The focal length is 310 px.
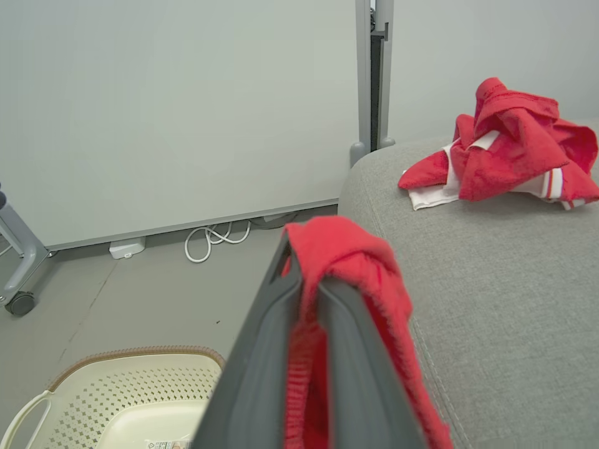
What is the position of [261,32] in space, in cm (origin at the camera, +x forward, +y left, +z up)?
(60.7, 7.7, 38.9)

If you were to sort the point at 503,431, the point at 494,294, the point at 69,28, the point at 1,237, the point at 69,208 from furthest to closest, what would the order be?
the point at 1,237, the point at 69,208, the point at 69,28, the point at 494,294, the point at 503,431

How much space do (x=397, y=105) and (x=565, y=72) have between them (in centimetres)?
41.4

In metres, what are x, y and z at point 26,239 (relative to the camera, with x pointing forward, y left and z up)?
(0.852, 0.767, -0.043)

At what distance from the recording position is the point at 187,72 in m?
0.64

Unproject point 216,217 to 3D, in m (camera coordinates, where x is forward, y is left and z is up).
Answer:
(0.877, 0.240, 0.020)

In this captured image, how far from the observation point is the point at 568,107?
0.73 metres

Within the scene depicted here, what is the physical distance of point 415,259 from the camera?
0.30 metres

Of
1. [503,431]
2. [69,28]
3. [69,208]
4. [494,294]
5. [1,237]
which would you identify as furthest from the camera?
[1,237]

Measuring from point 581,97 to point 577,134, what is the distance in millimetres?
629

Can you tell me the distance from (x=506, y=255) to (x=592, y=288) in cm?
6.5

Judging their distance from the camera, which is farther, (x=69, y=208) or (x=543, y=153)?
(x=69, y=208)

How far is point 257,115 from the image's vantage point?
0.71 m

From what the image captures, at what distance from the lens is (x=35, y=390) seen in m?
0.62

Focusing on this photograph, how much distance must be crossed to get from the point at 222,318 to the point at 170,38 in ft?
1.97

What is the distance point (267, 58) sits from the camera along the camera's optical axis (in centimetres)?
63.8

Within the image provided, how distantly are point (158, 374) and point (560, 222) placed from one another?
23.35 inches

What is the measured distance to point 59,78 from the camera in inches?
24.73

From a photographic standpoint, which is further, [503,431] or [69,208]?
[69,208]

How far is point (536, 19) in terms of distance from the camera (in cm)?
60.3

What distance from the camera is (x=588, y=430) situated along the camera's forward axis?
165 millimetres

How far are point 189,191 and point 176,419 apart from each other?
52.2cm
